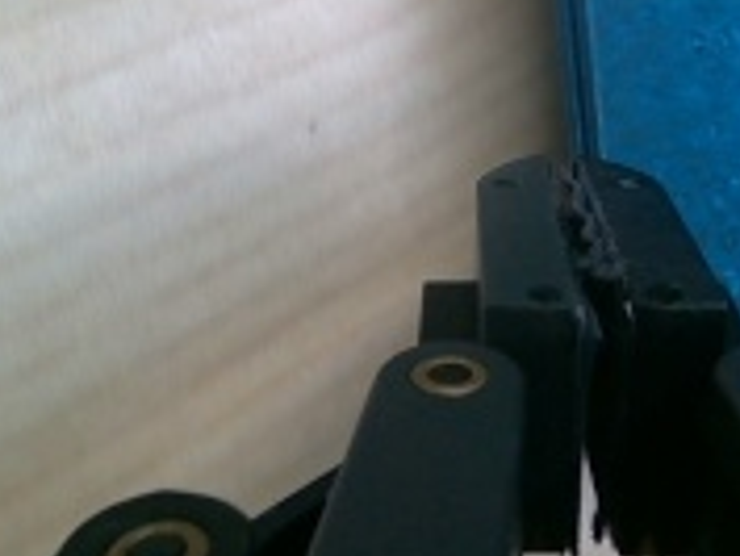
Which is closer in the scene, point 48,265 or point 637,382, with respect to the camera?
point 637,382

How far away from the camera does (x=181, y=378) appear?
0.12 m

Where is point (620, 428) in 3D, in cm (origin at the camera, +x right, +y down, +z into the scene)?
(2.3, 1.4, 8.1)

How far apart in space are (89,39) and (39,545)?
62 mm

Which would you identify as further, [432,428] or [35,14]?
[35,14]

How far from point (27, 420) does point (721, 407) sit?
79 mm

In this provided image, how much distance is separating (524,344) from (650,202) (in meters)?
0.03

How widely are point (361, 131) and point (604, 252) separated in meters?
0.05

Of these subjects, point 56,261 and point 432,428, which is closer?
point 432,428

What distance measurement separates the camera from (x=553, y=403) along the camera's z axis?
80 millimetres

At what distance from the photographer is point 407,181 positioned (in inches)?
5.13

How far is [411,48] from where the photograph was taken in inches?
5.25

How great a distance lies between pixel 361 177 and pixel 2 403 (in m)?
0.05

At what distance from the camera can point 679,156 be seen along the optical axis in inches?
4.88

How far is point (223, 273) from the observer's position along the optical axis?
121mm

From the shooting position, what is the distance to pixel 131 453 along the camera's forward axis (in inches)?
4.51

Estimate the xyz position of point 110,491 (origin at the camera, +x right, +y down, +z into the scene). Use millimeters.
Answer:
(-30, 25, 113)

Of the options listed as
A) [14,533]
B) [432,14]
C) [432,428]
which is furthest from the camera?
[432,14]

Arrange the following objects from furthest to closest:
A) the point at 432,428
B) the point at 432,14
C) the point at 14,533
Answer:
the point at 432,14
the point at 14,533
the point at 432,428

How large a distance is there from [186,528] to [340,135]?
74mm

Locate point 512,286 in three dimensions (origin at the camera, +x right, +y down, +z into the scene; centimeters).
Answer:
(1.3, 0.1, 8.3)

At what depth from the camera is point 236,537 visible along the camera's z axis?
63mm

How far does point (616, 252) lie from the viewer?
86 mm
